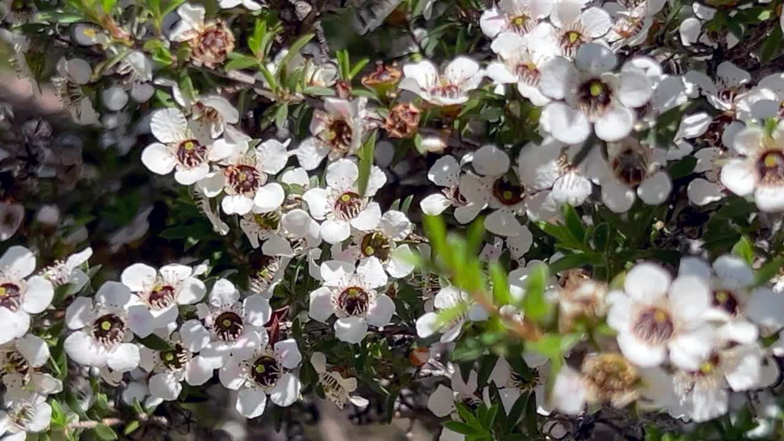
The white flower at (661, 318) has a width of 14 millimetres.
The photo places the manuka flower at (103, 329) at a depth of 208 millimetres.
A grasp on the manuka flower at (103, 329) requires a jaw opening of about 13 millimetres.
